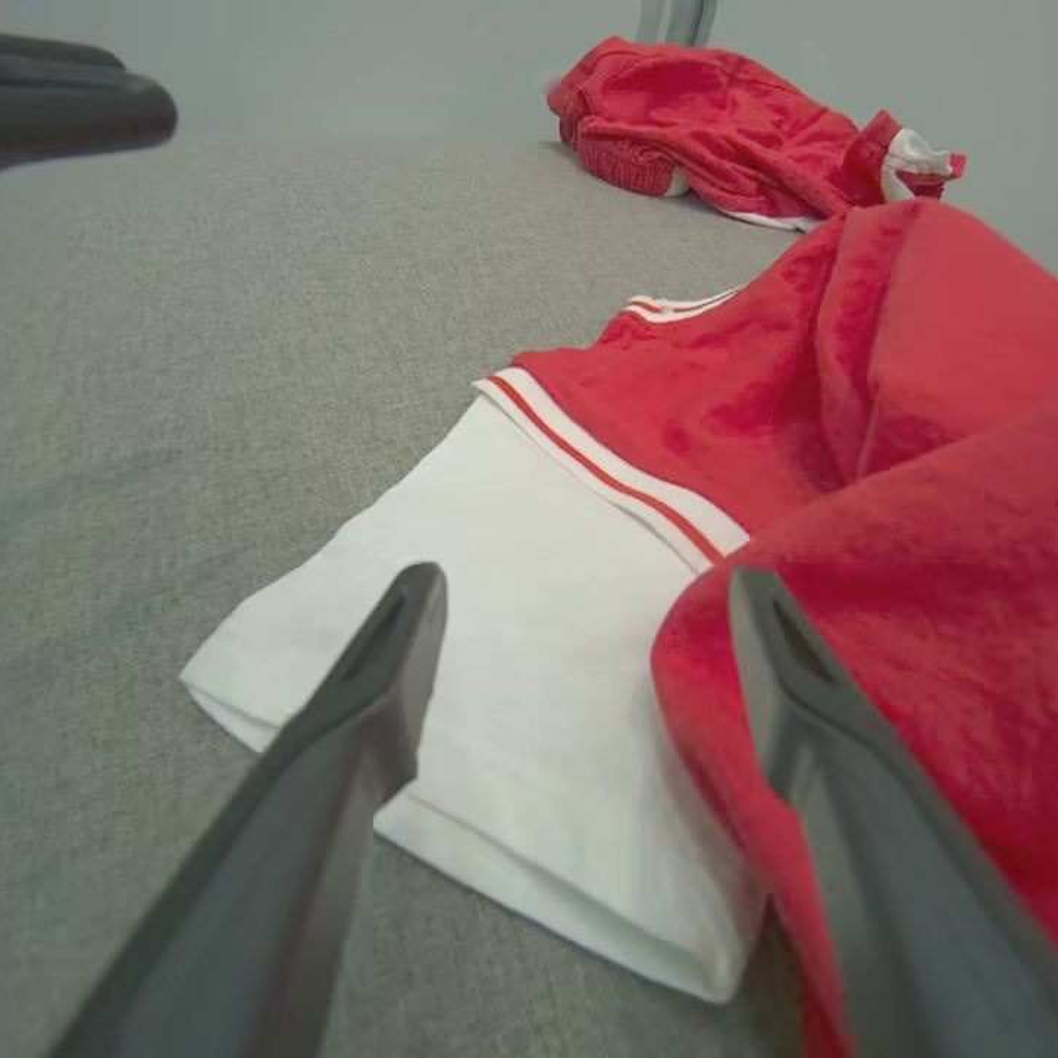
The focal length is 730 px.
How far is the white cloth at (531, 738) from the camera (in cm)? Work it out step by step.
Physical size ≈ 10.4 cm
Edge pixels: (431, 864), (690, 543)
Apparent size = √((690 − 431)² + (864 − 543)²) = 412 px
Distance = focal length × physical size ÷ apparent size = 730 × 10.4 ÷ 412 = 18.4 cm
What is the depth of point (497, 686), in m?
0.171
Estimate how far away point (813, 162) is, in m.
0.426
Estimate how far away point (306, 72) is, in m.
0.755
